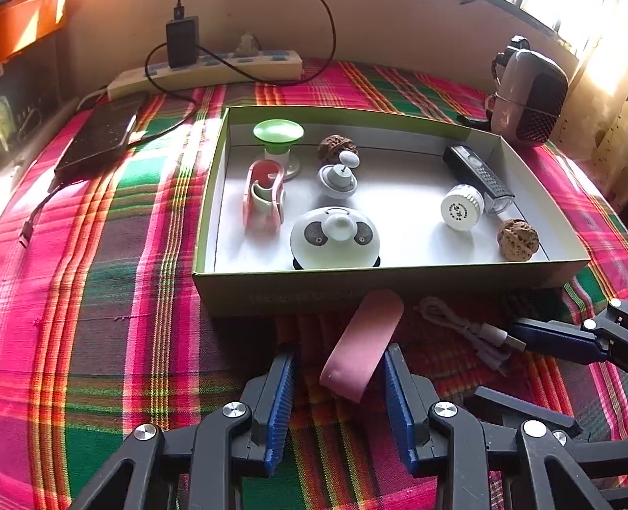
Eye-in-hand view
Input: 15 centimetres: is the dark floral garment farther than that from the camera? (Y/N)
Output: I can't see the dark floral garment here.
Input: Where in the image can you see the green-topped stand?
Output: 279,133
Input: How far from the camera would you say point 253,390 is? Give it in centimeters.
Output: Around 9.0 centimetres.
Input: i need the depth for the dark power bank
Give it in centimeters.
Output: Around 21.1 centimetres.
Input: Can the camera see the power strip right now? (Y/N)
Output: Y.
